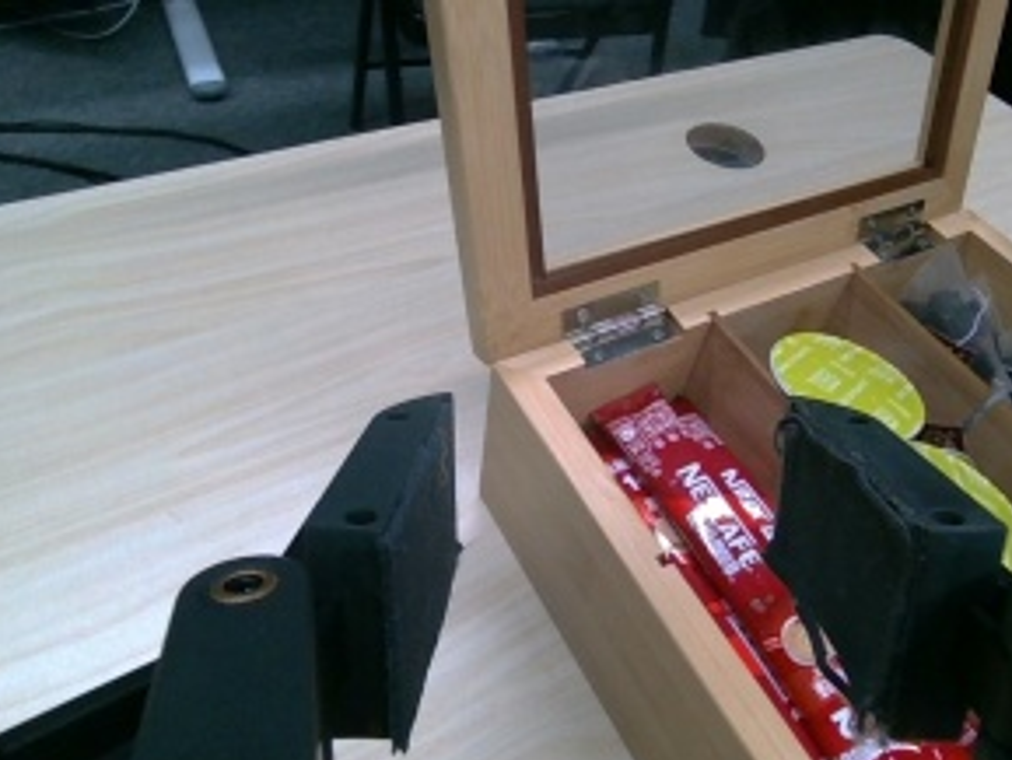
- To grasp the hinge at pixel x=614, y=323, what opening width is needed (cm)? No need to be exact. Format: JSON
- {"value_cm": 2}
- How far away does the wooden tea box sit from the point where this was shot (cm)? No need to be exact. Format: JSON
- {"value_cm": 26}
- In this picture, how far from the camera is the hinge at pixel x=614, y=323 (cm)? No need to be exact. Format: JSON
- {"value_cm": 25}
